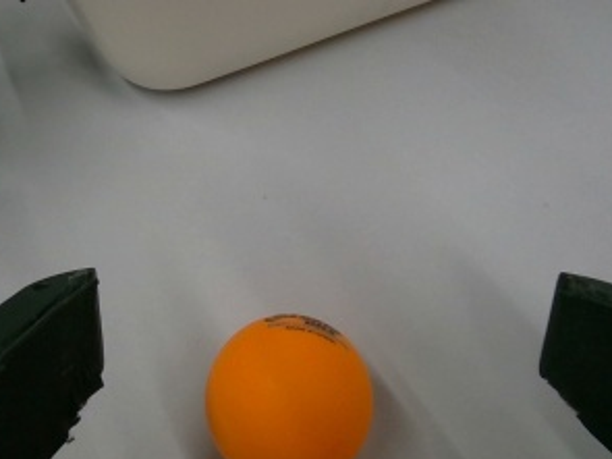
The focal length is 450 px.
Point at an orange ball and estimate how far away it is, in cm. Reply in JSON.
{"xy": [289, 406], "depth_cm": 9.3}
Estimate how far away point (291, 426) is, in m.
0.093
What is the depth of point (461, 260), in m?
0.153
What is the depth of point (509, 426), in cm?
12.2
